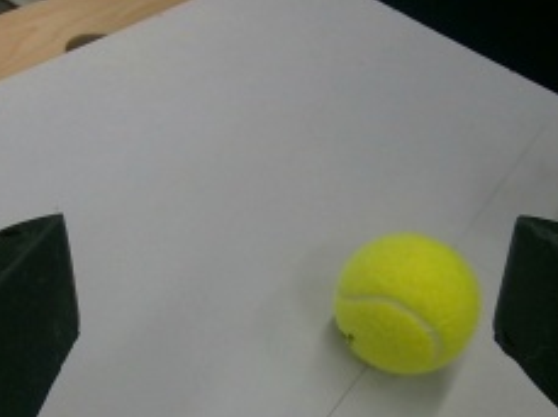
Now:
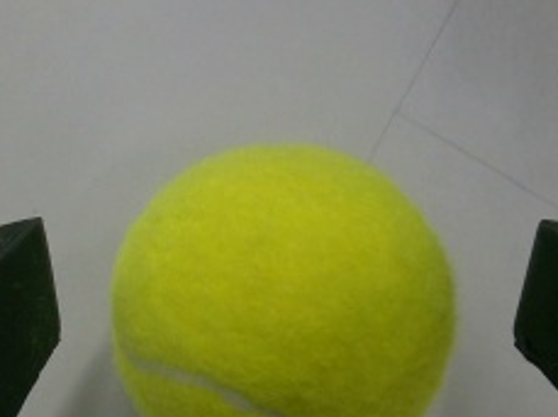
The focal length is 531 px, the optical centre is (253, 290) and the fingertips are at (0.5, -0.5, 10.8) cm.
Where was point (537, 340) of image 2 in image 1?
[514, 334]
